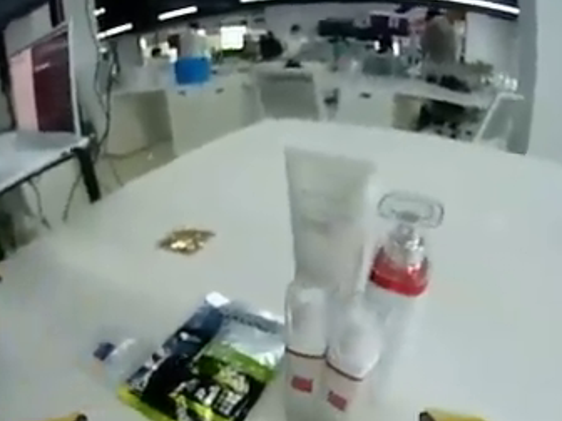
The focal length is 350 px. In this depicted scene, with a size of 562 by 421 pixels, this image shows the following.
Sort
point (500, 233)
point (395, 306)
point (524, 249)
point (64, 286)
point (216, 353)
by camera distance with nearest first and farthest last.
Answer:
point (395, 306) < point (216, 353) < point (64, 286) < point (524, 249) < point (500, 233)

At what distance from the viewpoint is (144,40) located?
4.45 metres

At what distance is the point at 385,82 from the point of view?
111.87 inches

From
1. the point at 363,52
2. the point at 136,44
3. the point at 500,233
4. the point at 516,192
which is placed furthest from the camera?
the point at 136,44

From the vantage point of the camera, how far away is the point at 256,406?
0.829 ft

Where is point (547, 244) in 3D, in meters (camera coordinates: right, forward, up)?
(0.441, 0.462, -0.036)

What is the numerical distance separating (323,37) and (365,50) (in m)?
0.75

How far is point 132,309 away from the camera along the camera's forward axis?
1.202ft

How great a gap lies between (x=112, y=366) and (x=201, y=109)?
2.72m

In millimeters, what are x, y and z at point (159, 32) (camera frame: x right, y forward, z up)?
(-1674, 4489, 2655)

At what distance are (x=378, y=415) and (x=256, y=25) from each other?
5346mm

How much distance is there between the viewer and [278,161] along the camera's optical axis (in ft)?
2.69

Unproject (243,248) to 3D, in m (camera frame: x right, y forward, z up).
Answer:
(-0.051, 0.477, -0.051)

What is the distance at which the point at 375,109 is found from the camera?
2.32 m

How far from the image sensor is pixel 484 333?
0.31m

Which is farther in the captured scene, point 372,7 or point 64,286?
point 372,7

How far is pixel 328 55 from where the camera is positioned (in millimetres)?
4691

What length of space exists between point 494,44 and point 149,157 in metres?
4.73

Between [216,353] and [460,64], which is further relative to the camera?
[460,64]

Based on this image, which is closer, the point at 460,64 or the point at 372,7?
the point at 460,64

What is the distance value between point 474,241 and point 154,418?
477mm

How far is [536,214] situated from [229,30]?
509.0cm

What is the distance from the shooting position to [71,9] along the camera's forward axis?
317.6cm
